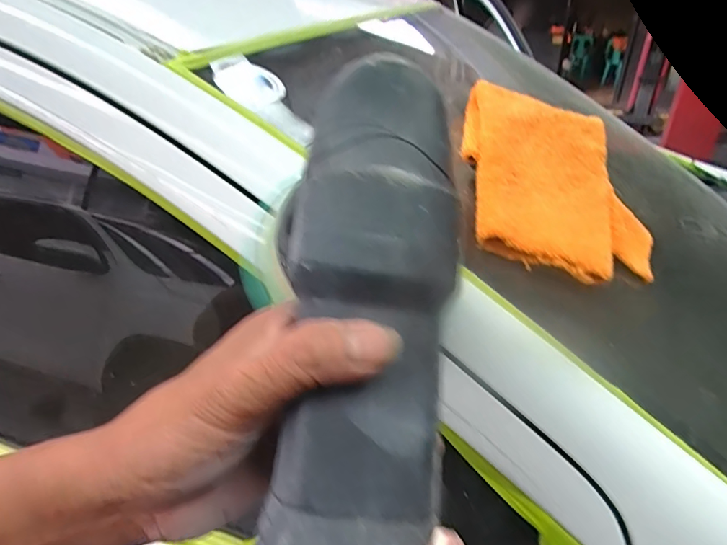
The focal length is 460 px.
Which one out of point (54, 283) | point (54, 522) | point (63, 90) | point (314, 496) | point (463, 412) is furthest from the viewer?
point (54, 283)

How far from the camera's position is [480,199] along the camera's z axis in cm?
39.7

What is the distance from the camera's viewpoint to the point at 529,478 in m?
0.349

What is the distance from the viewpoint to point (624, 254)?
443 mm

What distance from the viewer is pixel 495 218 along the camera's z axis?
1.225 ft

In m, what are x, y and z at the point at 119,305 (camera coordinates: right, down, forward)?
(-0.748, 0.100, 1.400)

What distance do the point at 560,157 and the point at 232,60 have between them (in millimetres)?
317

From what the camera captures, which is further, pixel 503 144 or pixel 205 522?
pixel 503 144

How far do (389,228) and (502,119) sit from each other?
0.318 metres

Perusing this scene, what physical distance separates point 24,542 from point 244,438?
0.114 metres

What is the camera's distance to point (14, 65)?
468 millimetres

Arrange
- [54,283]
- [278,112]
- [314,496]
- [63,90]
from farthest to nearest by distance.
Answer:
[54,283]
[63,90]
[278,112]
[314,496]

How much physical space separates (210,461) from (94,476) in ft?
0.155

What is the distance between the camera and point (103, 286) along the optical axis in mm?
1343

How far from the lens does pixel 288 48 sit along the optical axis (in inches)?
18.70

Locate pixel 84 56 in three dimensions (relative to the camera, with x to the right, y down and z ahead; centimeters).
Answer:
(-25.5, -19.7, 41.7)

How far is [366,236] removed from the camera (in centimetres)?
18.2

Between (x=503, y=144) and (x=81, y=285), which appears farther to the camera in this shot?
(x=81, y=285)

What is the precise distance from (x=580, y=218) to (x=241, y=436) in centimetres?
36.2

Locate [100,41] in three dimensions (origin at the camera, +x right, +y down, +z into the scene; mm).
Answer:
(-225, -197, 391)

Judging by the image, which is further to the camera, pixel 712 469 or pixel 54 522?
pixel 712 469

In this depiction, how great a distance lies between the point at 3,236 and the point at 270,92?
1.267 m

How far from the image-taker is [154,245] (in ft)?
4.167
